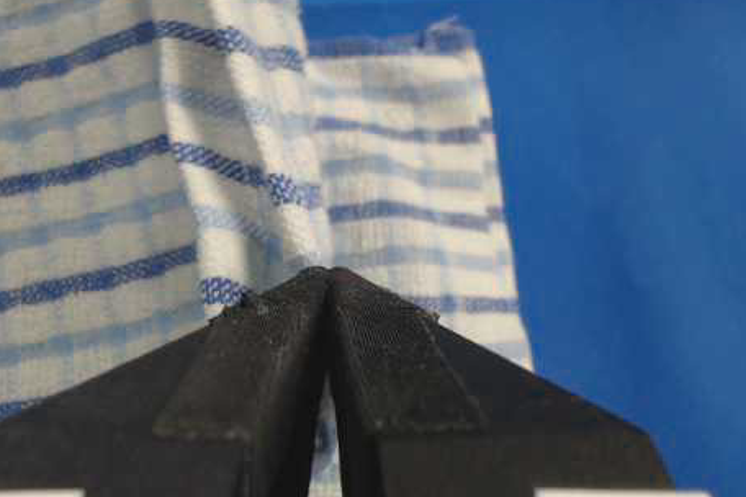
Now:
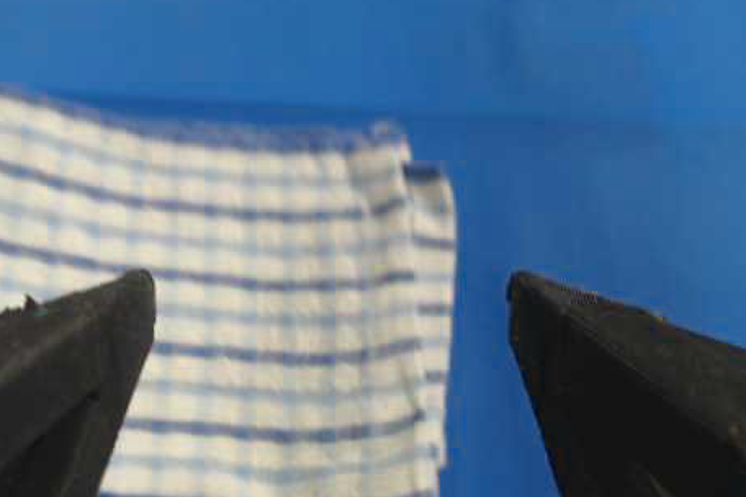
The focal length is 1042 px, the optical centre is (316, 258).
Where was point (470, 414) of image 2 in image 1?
hidden
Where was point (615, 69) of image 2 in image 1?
out of view
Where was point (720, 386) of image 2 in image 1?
on the gripper
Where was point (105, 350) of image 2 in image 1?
on the gripper
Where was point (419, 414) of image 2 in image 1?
hidden
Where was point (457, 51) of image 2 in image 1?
out of view
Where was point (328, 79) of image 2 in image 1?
out of view
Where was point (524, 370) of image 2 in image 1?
on the gripper
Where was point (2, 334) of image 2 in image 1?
on the gripper
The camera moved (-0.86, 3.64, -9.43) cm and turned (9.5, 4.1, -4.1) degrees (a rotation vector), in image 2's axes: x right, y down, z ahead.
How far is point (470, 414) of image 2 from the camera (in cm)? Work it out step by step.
Match in image 1: hidden, so can't triangulate
Depth by eye: about 35.1 cm
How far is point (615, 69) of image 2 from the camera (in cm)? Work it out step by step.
Match in image 1: out of view, so can't triangulate
Depth by eye: about 43.5 cm
